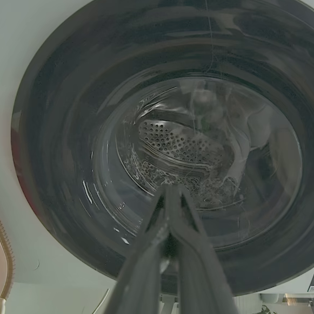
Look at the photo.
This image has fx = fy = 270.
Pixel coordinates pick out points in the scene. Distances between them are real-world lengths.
- Determine the distance from the point at x=16, y=169 to the point at x=198, y=163.
- about 26.4 cm
- Determine the distance from the point at x=19, y=48 to the point at x=58, y=115.
- about 8.8 cm
- Determine the distance from the point at x=249, y=160 to the point at x=170, y=77.
- about 16.7 cm
